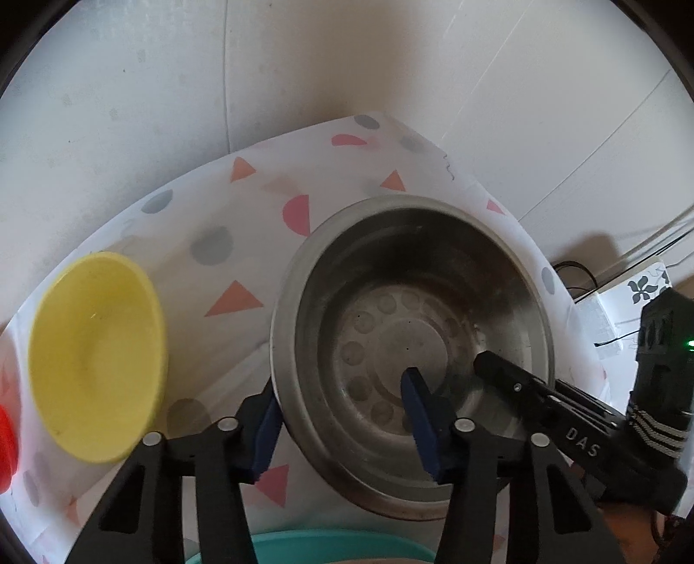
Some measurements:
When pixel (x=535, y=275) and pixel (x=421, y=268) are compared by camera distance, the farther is pixel (x=535, y=275).
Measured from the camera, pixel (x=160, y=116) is 14.9 centimeters away.
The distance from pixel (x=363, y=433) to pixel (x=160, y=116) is 28.9 centimeters.
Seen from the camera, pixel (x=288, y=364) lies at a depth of 9.6 centimeters.
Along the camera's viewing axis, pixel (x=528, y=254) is 21.6 centimeters out.
